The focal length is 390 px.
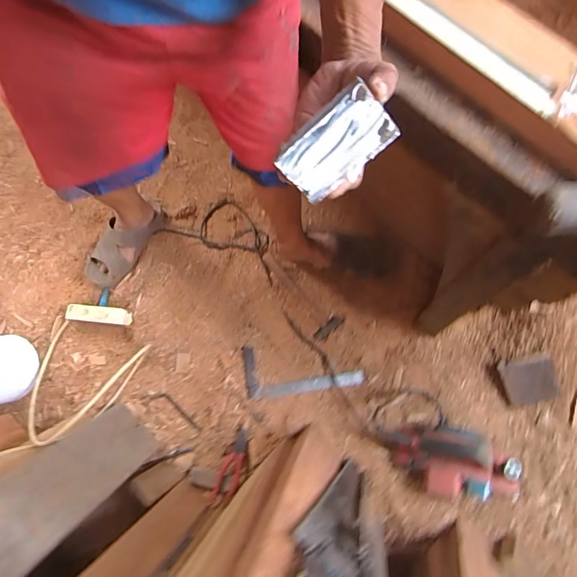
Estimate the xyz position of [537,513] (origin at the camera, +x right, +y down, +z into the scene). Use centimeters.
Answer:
(54.9, 49.8, 86.0)

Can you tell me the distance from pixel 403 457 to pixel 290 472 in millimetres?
328

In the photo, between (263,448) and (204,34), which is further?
(263,448)

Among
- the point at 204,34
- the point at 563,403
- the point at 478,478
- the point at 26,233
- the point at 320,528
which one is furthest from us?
the point at 26,233

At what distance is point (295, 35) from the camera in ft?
1.815

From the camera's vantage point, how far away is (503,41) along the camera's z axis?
1.605 ft

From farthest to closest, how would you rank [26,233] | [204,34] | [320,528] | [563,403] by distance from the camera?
1. [26,233]
2. [563,403]
3. [320,528]
4. [204,34]

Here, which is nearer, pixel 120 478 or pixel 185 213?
pixel 120 478

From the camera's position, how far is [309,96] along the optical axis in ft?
1.360

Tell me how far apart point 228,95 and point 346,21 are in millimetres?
233

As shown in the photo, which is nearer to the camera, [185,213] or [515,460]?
[515,460]

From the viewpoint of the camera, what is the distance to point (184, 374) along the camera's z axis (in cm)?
98.4

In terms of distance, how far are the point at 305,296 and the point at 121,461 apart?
0.581 m

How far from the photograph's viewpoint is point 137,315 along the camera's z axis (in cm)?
101.0

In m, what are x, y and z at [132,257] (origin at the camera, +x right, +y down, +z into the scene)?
(-0.416, -0.082, 1.037)

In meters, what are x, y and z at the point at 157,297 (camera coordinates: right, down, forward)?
(-0.348, 0.024, 1.033)

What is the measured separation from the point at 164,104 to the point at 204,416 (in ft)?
2.333

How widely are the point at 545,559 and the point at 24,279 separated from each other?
4.716ft

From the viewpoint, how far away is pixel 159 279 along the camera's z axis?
3.434 feet

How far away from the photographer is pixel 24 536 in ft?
2.089

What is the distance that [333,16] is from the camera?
39.7cm

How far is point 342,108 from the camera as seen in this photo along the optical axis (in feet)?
1.092

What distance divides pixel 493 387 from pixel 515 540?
32.3cm
